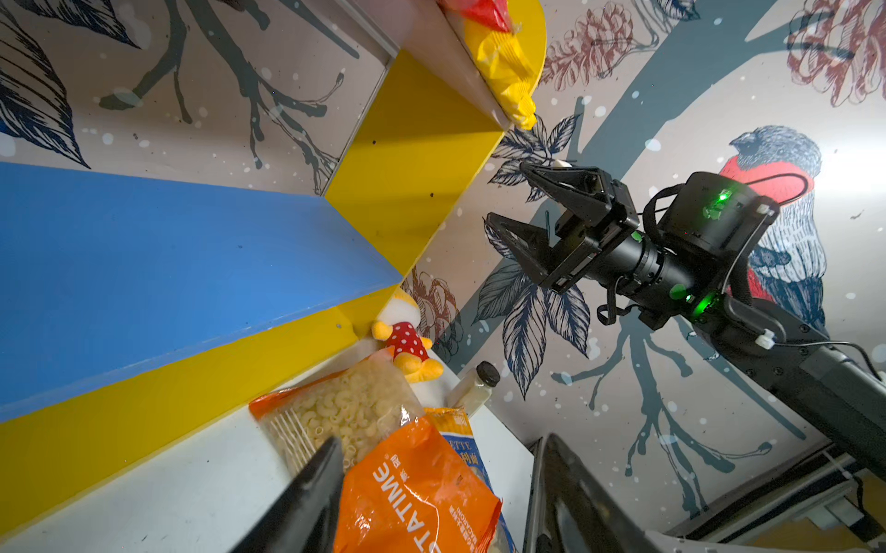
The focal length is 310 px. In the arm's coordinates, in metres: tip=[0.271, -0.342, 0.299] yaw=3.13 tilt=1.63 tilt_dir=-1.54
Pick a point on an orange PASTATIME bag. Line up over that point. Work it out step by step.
Orange PASTATIME bag: pixel (416, 503)
Going straight down, the gripper lands: below the image
Error right in the image ≈ 0.119 m
Error up in the image ≈ 0.141 m
Image right, in the arm's axes = (cos(yaw), sin(yaw)) = (cos(3.13), sin(3.13)) = (-1.000, 0.012)
Image up, in the arm's axes = (-sin(yaw), cos(yaw)) = (-0.012, -1.000)
Move = error right × image right + error up × image up = 0.119 × (-1.000, 0.012) + 0.141 × (-0.012, -1.000) = (-0.121, -0.140) m
Goal = tip + move = (0.271, -0.342) + (-0.121, -0.140) = (0.150, -0.482) m
Length of the move = √((-0.121)² + (-0.140)²) = 0.185 m
Lined up before moving (within 0.02 m)? 0.185 ≥ 0.02, so no
